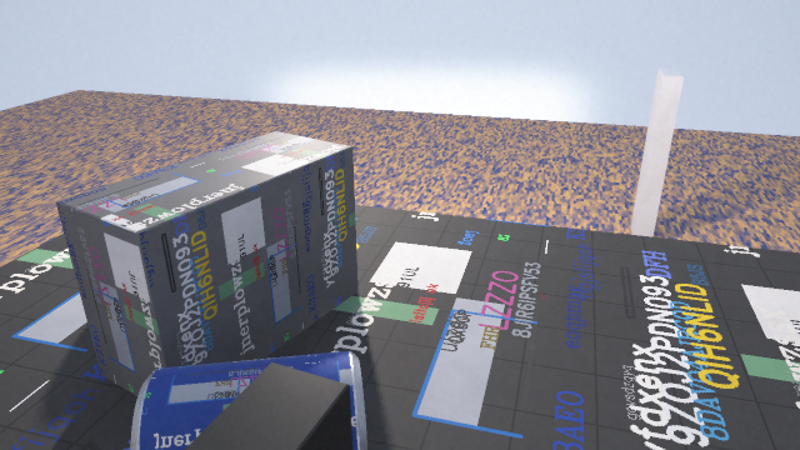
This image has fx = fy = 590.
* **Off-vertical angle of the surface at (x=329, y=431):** 0 degrees
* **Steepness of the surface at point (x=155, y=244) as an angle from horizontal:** 90 degrees
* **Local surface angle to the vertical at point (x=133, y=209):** 90 degrees
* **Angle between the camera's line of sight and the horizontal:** 24 degrees
